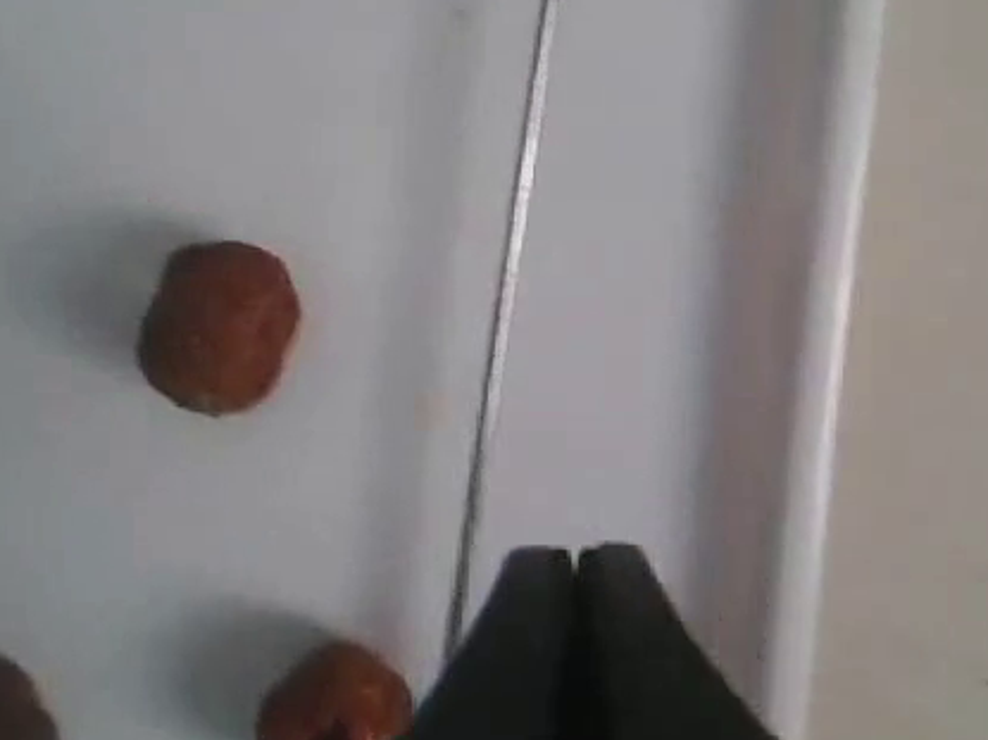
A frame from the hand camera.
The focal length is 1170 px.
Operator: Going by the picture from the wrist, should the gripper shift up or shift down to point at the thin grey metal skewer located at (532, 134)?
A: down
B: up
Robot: B
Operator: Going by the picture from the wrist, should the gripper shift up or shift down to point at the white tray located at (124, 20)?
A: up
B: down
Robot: A
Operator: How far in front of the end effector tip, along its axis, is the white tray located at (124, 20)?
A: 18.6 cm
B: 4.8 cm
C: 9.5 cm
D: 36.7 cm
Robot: C
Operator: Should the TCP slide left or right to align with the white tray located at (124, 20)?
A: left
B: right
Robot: A
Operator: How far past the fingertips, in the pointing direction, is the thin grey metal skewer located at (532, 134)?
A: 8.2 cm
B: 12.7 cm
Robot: A
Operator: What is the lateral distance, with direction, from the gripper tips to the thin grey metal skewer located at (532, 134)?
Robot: 0.6 cm to the left.
